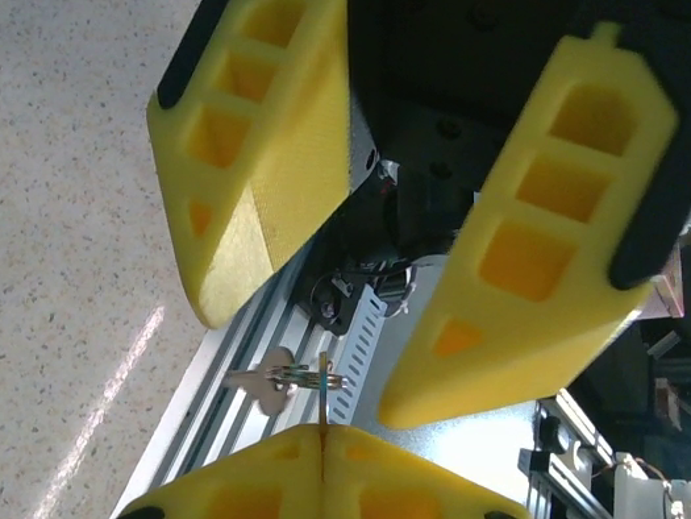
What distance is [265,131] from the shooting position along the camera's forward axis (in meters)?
0.084

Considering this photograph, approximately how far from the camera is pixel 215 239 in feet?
0.267

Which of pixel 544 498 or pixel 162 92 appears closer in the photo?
pixel 162 92

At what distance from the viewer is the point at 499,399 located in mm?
77

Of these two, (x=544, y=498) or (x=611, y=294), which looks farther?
(x=544, y=498)

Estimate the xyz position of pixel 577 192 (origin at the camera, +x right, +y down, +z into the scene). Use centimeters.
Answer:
(3.3, -1.0, 7.6)

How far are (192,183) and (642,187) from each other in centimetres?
6.7

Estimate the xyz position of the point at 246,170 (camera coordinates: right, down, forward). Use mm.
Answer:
(-16, -14, 83)

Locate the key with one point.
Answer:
(323,398)

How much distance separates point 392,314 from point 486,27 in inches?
17.76

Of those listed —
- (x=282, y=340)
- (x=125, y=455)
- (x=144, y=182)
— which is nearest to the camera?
(x=125, y=455)

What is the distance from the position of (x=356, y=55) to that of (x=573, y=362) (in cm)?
7.1

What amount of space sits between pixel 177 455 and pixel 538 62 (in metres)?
0.331

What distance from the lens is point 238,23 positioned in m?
0.091

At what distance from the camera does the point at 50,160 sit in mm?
310

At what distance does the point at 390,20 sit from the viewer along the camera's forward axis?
11.5 cm

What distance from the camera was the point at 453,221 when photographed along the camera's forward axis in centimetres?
40.2

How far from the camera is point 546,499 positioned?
762mm
